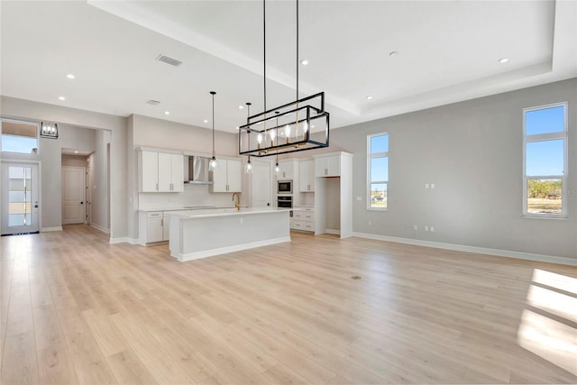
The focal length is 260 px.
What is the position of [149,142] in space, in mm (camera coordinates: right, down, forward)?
(-3603, -1283, 6750)

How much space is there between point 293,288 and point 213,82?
3.68 meters

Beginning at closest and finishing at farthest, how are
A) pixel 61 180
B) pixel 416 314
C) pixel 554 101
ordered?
pixel 416 314
pixel 554 101
pixel 61 180

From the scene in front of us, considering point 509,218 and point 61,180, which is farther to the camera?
point 61,180

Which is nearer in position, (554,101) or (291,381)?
(291,381)

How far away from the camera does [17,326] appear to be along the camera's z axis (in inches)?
96.0

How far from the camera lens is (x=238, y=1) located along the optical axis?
2945 millimetres

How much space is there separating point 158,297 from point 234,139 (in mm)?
6374

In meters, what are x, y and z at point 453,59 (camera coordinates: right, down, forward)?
(2.73, -2.19, 4.30)

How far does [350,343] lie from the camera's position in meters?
2.16

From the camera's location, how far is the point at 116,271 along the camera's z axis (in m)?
4.18

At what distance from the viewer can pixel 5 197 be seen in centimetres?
811

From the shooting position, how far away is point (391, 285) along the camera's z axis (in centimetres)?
354

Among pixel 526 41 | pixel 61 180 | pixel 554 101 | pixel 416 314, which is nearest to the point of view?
pixel 416 314

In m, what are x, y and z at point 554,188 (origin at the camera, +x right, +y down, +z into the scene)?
(4.88, -0.07, 4.80)

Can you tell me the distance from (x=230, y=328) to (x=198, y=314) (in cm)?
49

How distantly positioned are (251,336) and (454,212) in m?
5.44

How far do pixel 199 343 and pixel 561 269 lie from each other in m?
5.64

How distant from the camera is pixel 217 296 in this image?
10.5 ft

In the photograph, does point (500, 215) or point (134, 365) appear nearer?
point (134, 365)

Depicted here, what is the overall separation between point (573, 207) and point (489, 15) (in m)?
3.74

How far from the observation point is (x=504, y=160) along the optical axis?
520 centimetres

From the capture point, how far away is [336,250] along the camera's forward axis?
18.9 feet
